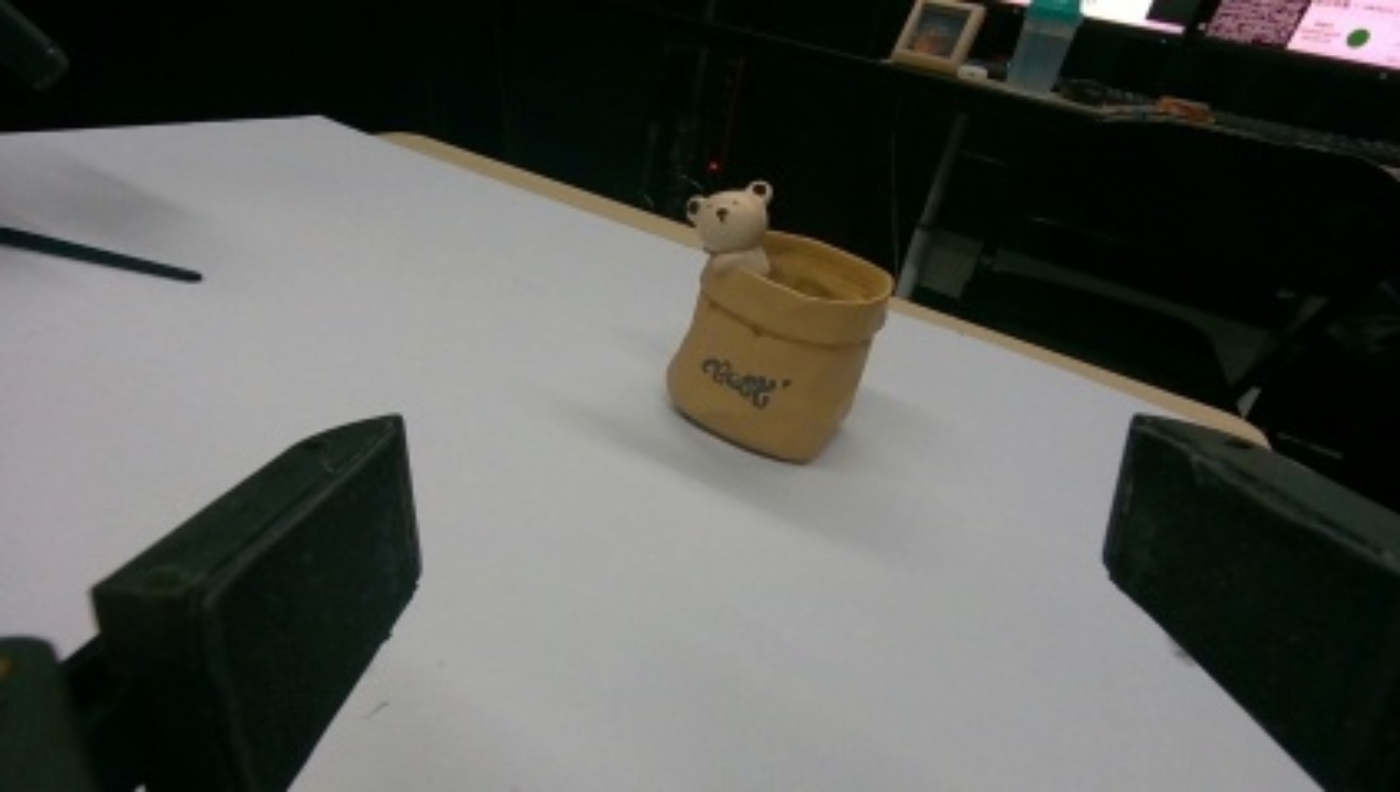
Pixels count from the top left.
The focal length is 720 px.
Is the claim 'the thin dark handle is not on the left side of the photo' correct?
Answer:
no
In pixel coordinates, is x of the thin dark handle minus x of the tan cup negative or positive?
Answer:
negative
